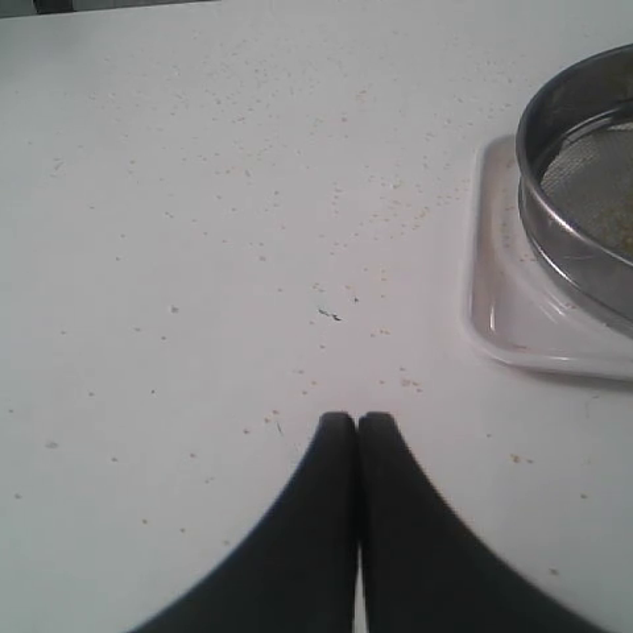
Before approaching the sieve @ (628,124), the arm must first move 173mm to the right and 24mm up.
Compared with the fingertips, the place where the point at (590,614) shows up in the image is lower.
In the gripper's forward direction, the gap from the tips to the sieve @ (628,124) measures 316mm.
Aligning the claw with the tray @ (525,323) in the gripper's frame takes 85mm to the right and 55mm down.
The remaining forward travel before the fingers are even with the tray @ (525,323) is 187mm.
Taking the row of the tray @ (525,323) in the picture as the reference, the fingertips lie below it.
